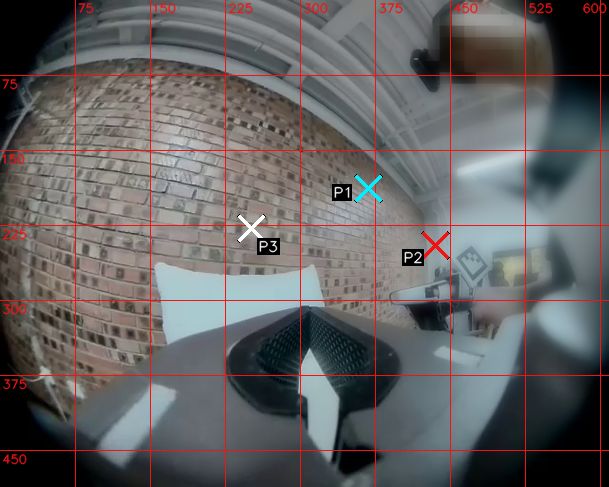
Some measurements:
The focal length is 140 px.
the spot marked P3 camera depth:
2 feet
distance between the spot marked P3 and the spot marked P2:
12 feet
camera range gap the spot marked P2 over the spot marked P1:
4 feet
